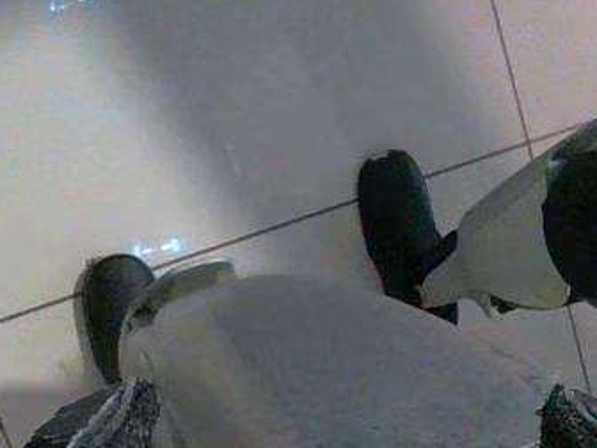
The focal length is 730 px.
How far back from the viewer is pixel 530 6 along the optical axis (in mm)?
762

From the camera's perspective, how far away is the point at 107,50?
610mm

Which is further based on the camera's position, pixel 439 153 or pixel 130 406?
pixel 439 153

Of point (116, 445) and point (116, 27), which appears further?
point (116, 27)

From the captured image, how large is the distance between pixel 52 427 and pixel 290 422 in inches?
2.34

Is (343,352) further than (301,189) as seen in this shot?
No

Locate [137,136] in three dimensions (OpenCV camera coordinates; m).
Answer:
(-0.138, -0.074, 0.619)

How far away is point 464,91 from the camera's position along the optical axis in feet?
2.41

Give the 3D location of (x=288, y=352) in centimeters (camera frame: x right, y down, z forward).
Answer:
(-0.2, 3.0, 16.7)

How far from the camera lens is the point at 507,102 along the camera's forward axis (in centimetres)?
75.3

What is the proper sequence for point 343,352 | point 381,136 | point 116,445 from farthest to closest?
1. point 381,136
2. point 343,352
3. point 116,445

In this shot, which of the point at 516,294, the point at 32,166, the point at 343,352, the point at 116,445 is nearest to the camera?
the point at 116,445

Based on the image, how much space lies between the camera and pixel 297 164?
0.67 metres

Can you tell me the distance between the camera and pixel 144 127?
2.037 feet

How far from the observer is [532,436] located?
120mm

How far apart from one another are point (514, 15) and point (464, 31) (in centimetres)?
5.8

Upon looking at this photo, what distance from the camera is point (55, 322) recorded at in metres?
0.59

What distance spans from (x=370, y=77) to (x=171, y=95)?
0.626 ft

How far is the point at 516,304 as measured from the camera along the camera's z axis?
48.8 centimetres

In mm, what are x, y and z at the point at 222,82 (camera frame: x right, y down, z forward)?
(-67, -123, 646)

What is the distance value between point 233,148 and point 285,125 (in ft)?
0.17

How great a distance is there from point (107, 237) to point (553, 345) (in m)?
0.47

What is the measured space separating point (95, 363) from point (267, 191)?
0.21 metres
